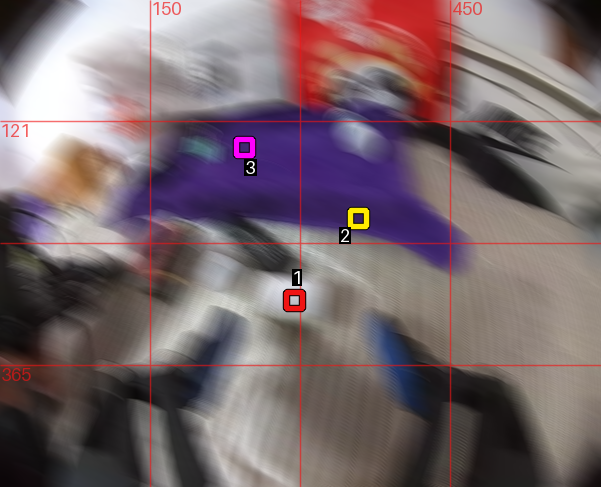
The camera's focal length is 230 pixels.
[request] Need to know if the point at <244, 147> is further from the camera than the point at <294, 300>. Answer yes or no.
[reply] Yes.
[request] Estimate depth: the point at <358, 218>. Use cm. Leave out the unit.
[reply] 16.6
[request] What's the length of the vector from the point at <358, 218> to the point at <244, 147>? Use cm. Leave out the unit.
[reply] 22.2
